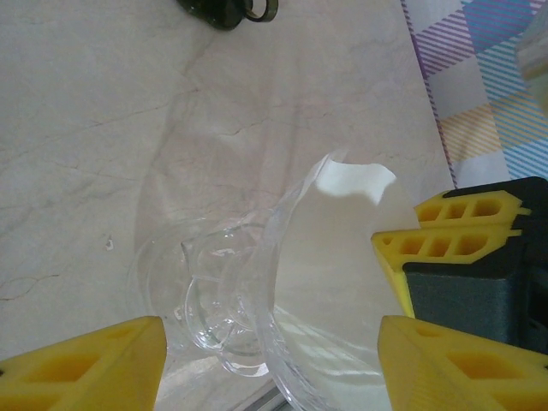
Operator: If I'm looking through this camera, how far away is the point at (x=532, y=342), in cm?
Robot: 11.0 centimeters.
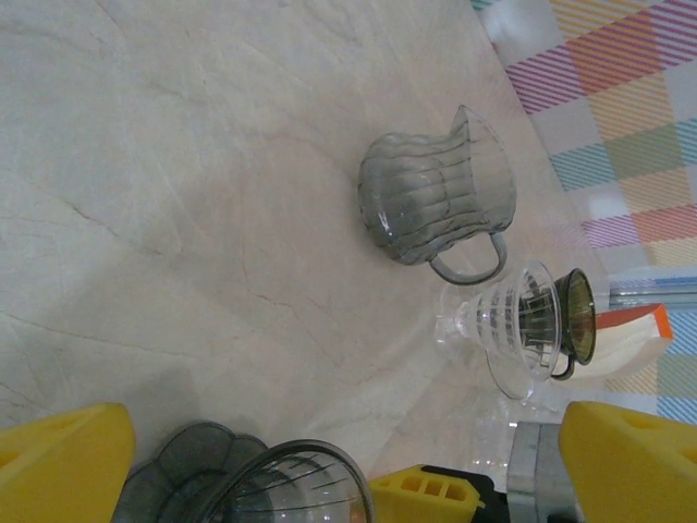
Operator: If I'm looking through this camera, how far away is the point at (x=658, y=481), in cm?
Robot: 6.6 centimeters.
